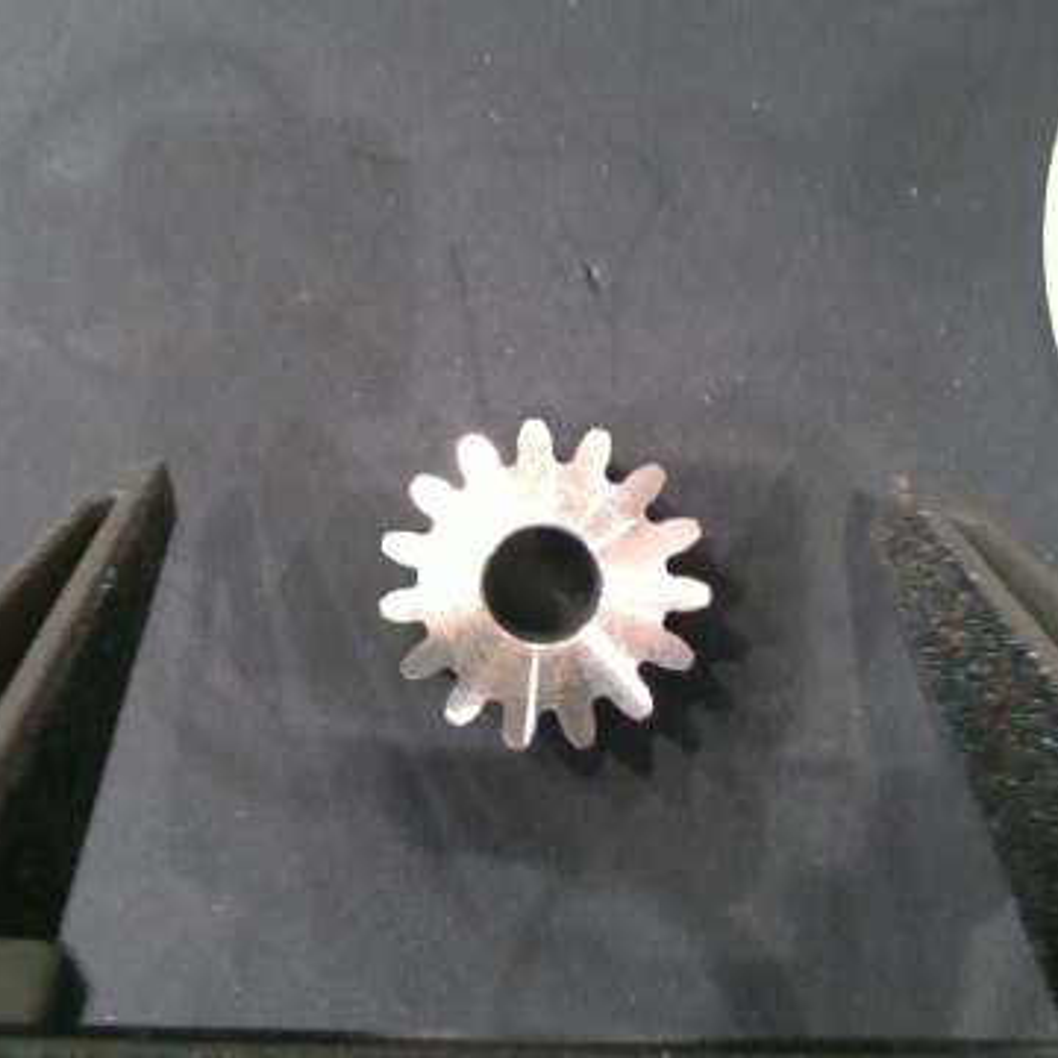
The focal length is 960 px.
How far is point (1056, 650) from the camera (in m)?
0.089
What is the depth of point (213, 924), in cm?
15.2
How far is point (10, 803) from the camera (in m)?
0.076
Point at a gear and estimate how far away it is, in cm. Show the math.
Position in the image: (542, 598)
Endpoints: (537, 421), (549, 709)
Size in the image = sqrt((549 - 537)**2 + (709 - 421)**2) = 288 px
Real size ~ 3.8 cm
Distance from the camera = focal length * real size / size in the image = 960 * 3.8 / 288 = 12.7 cm
